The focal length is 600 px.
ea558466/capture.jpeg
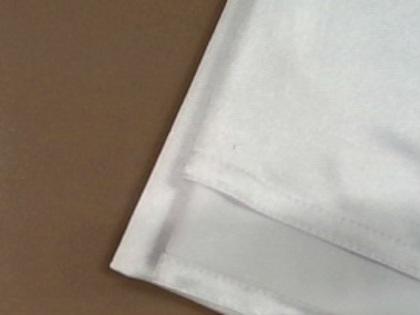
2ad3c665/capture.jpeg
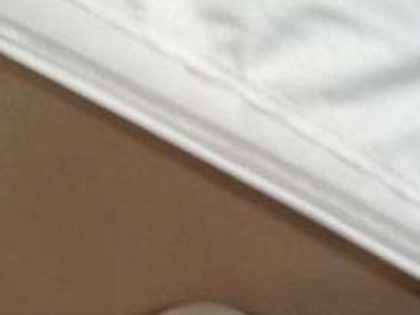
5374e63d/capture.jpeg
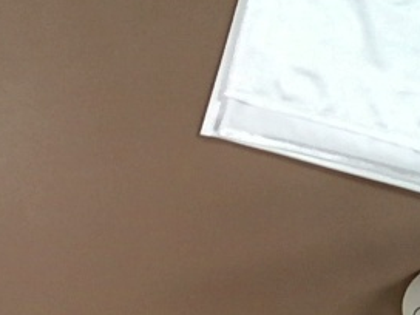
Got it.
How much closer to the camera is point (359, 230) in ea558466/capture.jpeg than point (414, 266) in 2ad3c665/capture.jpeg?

0.099 meters

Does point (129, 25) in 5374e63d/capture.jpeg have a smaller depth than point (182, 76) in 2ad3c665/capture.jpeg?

no

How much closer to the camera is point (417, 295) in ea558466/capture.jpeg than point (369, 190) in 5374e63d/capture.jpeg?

0.408 meters

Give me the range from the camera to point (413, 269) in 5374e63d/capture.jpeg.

~0.649 meters

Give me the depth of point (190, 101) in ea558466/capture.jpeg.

~0.227 meters

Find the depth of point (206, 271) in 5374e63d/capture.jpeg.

~0.617 meters

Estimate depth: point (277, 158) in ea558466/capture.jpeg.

~0.228 meters

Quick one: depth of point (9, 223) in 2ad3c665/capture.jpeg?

~0.303 meters

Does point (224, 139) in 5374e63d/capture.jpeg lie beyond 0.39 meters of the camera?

yes

